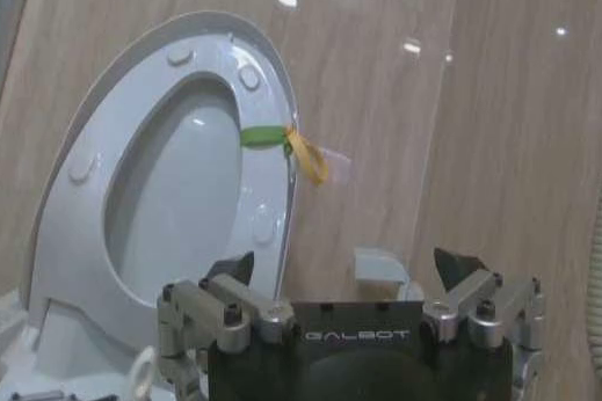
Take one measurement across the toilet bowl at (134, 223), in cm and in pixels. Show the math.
True size ≈ 36.4 cm
Edges: (43, 198), (282, 264)
Size in pixels = √((282 - 43)² + (264 - 198)²) = 248 px
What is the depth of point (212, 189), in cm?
65.4
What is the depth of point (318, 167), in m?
0.607
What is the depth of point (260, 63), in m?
0.694
